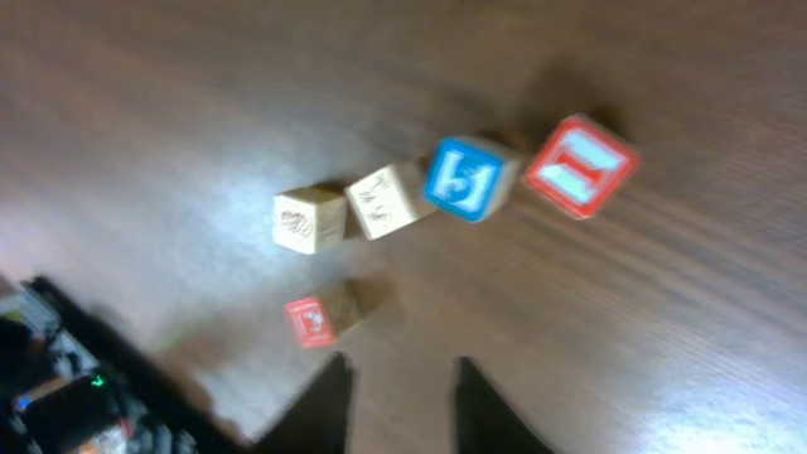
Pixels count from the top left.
To grab the cube at (309, 207), do I steer left or right? -> left
Looking at the image, how far left or right of the fingertips is the pale wooden block at (385, 194) (meters)? -> left: 0.008
Measure how far the pale wooden block at (385, 194) sits above or below the gripper's centerline in the wrist view. Report lengths in meters. -> up: 0.001
How far away along the pointing direction is the pale wooden block at (385, 194) from the gripper fingertips (meters)? -> 0.119
With 0.089 m more along my pointing direction, would I still be short of the cube at (309, 207)? (yes/no) -> yes
